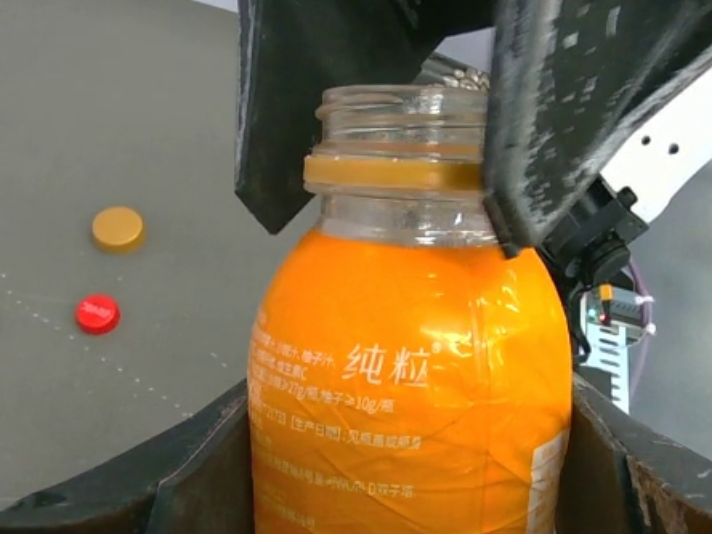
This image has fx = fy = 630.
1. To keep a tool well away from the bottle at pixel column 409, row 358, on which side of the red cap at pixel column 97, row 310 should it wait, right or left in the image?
Left.
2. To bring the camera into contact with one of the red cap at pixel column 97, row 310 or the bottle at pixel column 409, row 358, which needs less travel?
The bottle.
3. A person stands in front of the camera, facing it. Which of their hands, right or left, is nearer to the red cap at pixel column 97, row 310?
Right.
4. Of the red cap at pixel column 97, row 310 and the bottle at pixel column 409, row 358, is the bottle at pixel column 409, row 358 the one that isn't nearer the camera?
No.
